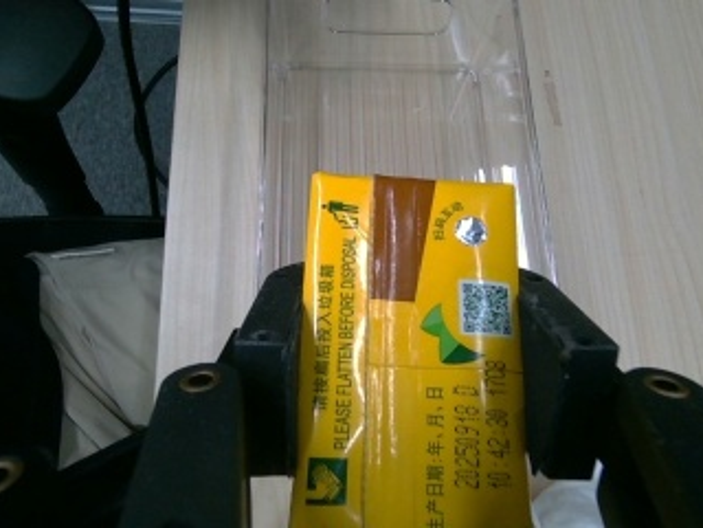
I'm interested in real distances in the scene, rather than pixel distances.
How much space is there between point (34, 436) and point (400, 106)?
0.360 m

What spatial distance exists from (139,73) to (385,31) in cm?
90.5

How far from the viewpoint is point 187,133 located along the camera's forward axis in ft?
1.124

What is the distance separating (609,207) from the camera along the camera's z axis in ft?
1.138

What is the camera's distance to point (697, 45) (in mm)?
395

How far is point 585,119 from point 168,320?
0.339 meters

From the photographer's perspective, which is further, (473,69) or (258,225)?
(473,69)

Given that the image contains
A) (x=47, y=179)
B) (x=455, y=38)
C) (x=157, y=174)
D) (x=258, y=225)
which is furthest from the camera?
(x=157, y=174)

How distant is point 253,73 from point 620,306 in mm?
314

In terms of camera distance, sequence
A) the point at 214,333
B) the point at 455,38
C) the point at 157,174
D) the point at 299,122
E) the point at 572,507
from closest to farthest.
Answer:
the point at 572,507
the point at 214,333
the point at 299,122
the point at 455,38
the point at 157,174

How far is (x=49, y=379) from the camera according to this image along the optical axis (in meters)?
0.362

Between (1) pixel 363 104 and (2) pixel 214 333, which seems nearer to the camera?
(2) pixel 214 333

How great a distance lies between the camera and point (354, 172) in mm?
344

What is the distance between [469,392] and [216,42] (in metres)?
0.371

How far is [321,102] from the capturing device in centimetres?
35.9

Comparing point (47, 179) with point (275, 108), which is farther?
point (47, 179)

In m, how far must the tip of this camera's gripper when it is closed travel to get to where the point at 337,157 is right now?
0.250

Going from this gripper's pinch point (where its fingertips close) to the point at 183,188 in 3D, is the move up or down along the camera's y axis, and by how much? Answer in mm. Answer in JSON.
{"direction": "up", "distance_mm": 59}

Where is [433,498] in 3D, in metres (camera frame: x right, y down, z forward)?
(0.012, 0.033, 0.067)

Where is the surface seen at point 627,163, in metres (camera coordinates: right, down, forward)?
(0.209, -0.076, 0.359)

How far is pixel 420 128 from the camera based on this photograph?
358mm

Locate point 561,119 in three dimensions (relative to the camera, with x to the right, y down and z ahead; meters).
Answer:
(0.162, -0.111, 0.367)

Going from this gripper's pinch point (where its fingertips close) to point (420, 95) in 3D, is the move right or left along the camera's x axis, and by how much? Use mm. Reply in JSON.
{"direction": "right", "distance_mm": 43}

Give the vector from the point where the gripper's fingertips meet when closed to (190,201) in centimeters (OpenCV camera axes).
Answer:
(-12.0, -4.9, 21.6)

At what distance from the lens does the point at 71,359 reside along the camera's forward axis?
1.248 feet

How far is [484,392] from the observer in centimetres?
7.0
